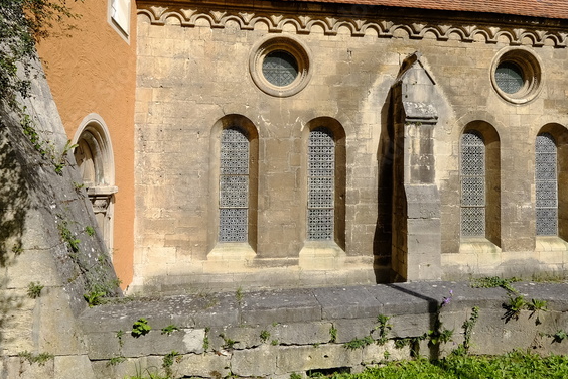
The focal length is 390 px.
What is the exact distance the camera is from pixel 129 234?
772 centimetres

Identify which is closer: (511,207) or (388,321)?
(388,321)

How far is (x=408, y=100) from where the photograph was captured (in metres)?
7.61

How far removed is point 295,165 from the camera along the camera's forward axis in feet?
27.1

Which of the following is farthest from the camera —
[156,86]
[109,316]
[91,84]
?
[156,86]

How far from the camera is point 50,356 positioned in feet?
12.4

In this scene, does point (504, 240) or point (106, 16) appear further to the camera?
point (504, 240)

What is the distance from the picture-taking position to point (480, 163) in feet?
29.3

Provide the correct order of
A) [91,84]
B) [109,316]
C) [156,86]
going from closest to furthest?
[109,316], [91,84], [156,86]

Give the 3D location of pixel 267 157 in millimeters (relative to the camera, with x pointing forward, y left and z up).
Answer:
(8185, 304, 706)

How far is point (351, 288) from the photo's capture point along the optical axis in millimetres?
4938

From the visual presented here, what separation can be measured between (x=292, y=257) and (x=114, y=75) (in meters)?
4.82

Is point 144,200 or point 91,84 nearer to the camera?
point 91,84

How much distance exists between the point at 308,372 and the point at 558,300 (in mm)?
3036

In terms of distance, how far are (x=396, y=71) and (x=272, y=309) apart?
6.09m

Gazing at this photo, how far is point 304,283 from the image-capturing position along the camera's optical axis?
8.42 metres

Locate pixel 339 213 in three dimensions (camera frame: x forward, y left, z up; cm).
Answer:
(860, -127, -47)

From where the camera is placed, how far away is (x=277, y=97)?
8.10 metres

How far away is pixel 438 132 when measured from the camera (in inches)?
332

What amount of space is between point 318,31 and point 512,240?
6463 mm

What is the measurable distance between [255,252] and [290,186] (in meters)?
1.54

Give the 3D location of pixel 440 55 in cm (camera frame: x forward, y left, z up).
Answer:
(825, -355, 302)

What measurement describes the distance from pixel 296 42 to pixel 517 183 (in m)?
6.00
